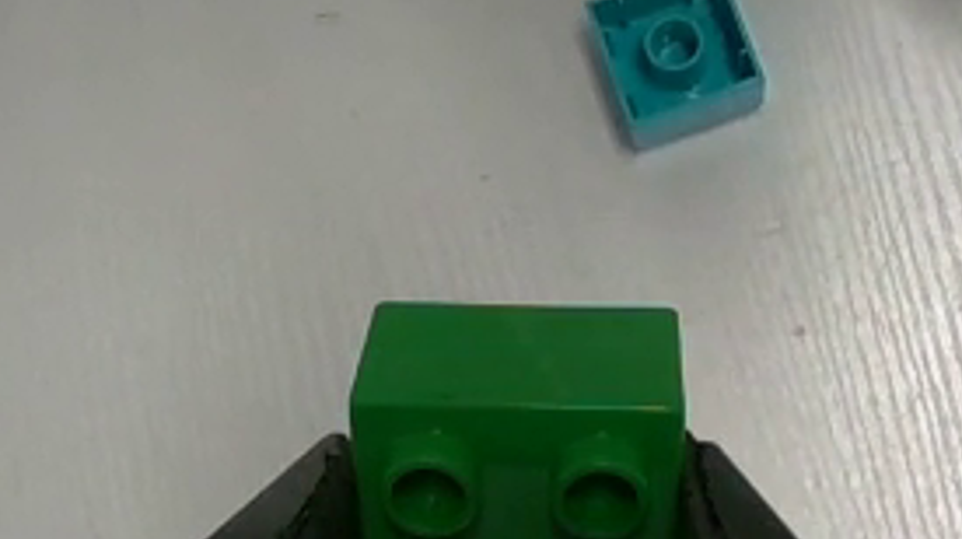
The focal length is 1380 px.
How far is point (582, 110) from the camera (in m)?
0.33
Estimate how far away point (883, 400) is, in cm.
30.9
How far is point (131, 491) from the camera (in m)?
0.33
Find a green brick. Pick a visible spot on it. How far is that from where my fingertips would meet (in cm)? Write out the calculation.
Where the fingertips would meet: pixel (523, 474), depth: about 14.9 cm
Green brick: pixel (522, 439), depth: about 12.9 cm
Forward = object depth - fingertip depth = 12.9 - 14.9 = -2.0 cm
Right of the fingertips: about 0.1 cm
Down from the fingertips: about -0.5 cm
Straight-line distance = sqrt(forward^2 + right^2 + down^2) = sqrt((-2.0)^2 + 0.1^2 + (-0.5)^2) = 2.1 cm
